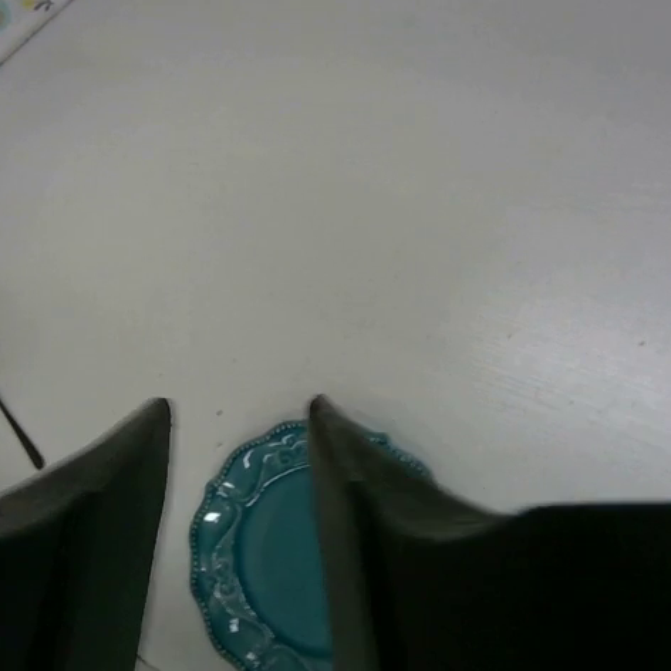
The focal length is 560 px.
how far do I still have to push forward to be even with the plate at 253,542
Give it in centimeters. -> Along the gripper's pointing direction, the plate at 253,542 lies ahead of the fingertips by 7.5 cm.
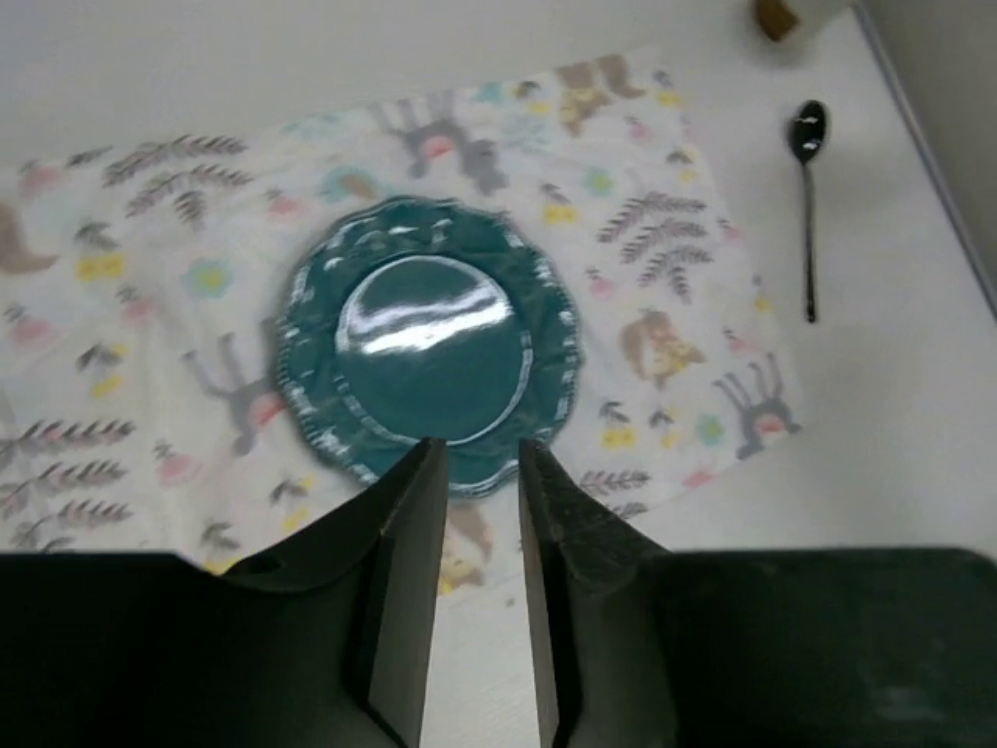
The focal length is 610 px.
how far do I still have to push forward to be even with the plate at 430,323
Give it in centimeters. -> Along the gripper's pointing direction, the plate at 430,323 lies ahead of the fingertips by 21.3 cm.
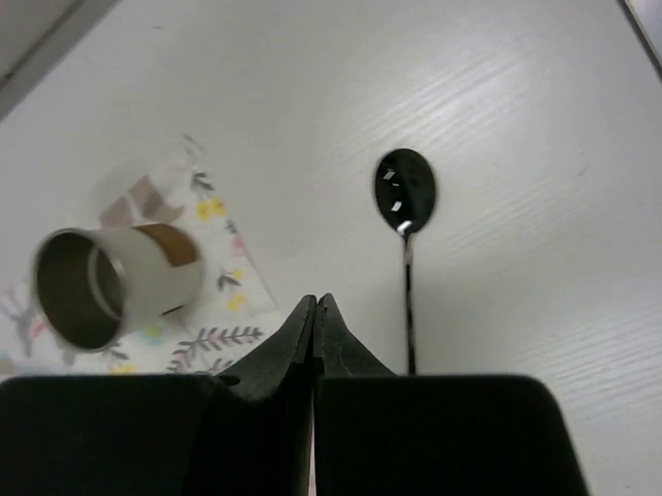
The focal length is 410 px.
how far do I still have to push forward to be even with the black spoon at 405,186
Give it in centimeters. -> Along the gripper's pointing direction, the black spoon at 405,186 lies ahead of the fingertips by 10.2 cm.
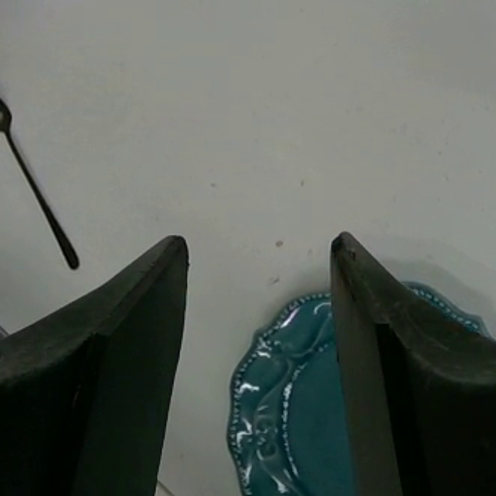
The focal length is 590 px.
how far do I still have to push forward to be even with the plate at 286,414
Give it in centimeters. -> Along the gripper's pointing direction, the plate at 286,414 lies ahead of the fingertips by 4.7 cm.
